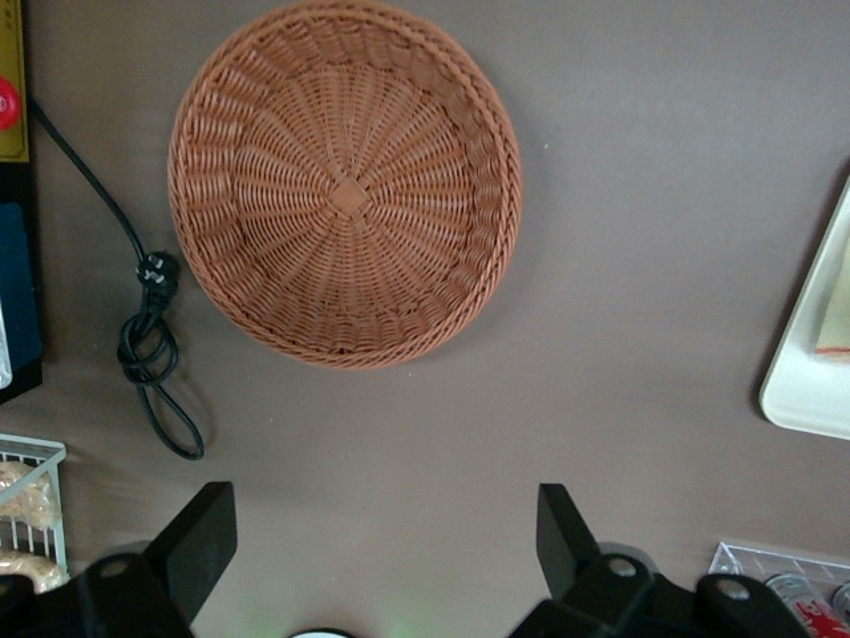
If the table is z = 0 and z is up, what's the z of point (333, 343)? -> Approx. 1.6 inches.
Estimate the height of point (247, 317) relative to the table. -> Approx. 1.9 inches.
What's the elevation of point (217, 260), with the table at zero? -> Approx. 1.5 inches.
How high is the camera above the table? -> Approx. 18.7 inches.
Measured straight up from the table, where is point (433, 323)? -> Approx. 1.9 inches.
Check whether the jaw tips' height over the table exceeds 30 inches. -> No.
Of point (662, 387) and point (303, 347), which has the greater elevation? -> Point (303, 347).
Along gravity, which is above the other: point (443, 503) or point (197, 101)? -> Point (197, 101).
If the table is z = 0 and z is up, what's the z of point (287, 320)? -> Approx. 1.2 inches.
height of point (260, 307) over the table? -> Approx. 1.3 inches.
